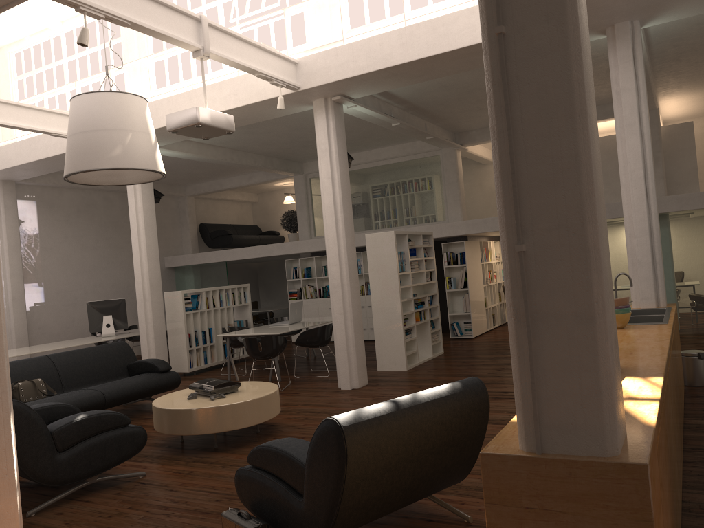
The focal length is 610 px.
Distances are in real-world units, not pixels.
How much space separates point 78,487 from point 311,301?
11841mm

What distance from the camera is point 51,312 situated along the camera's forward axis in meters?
16.3

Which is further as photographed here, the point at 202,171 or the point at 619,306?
the point at 202,171

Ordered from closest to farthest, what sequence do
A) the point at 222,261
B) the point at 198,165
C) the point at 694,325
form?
the point at 694,325
the point at 198,165
the point at 222,261

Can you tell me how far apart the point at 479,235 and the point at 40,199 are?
38.6ft

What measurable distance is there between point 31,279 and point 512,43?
1608 cm

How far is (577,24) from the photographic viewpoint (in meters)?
2.54

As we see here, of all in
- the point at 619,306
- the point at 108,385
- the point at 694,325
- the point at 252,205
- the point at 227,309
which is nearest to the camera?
the point at 619,306

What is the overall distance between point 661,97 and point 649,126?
7027 millimetres

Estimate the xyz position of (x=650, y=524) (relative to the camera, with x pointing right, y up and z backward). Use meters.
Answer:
(1.18, -1.03, -2.41)

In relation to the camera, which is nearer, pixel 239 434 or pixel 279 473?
pixel 279 473

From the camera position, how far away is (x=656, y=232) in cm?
809

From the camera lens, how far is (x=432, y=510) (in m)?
5.02

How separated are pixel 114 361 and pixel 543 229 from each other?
9402 millimetres

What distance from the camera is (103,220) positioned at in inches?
708

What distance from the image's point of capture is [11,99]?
50.0ft

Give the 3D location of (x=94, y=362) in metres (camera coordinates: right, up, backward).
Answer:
(-4.27, -1.64, -10.12)

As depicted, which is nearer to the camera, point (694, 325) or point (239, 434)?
point (239, 434)

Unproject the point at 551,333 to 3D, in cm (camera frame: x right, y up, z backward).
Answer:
(85, -30, -261)

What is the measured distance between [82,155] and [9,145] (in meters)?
6.85

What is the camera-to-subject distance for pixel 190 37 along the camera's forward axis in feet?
25.3

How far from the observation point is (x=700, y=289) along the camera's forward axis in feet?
42.5

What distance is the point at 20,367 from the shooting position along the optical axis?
9.11 m
